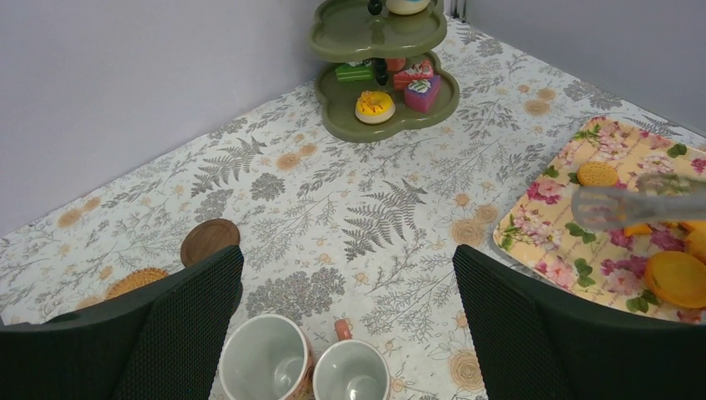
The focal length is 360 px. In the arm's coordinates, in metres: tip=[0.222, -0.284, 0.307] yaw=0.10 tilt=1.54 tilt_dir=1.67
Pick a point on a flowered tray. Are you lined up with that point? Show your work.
Flowered tray: at (592, 262)
Spot straight below the gripper: (383, 370)
Offset right in the image: about 0.251 m
Offset up in the image: about 0.128 m
Image right, in the arm's axes = (cos(yaw), sin(yaw)) = (cos(0.10), sin(0.10)) = (0.995, 0.100)
Image up, in the arm's axes = (-sin(yaw), cos(yaw)) = (-0.100, 0.995)
Move = offset right * image right + offset up * image up = 0.251 * (0.995, 0.100) + 0.128 * (-0.100, 0.995) = (0.237, 0.152) m
New position = tip + move = (0.222, -0.284) + (0.237, 0.152) = (0.459, -0.132) m
Distance to move = sqrt(0.237^2 + 0.152^2) = 0.282 m
Lined up (within 0.02 m)? 0.282 >= 0.02, so no
